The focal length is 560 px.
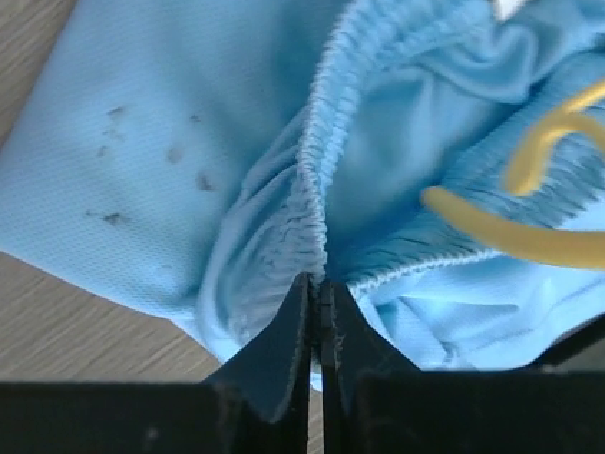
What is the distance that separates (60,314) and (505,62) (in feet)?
0.678

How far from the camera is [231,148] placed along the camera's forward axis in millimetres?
195

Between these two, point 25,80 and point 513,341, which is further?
point 513,341

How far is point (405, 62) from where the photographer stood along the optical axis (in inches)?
7.70

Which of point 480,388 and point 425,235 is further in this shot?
point 425,235

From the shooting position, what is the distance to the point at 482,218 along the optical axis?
0.529ft

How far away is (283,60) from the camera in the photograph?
19.4 cm

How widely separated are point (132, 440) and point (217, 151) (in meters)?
0.166

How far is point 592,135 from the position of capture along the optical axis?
17.1cm

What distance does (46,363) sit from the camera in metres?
0.257

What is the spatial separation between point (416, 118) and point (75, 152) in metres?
0.117

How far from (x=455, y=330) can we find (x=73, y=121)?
0.589ft

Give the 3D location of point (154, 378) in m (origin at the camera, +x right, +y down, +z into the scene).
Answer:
(-0.069, 0.071, 0.269)

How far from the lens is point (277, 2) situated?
0.186 m

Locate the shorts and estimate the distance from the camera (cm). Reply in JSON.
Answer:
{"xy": [234, 56], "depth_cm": 18.8}

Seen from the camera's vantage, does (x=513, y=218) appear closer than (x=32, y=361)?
Yes

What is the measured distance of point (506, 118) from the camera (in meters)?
0.208

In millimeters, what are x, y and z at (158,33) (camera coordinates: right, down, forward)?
(-45, -61, 178)
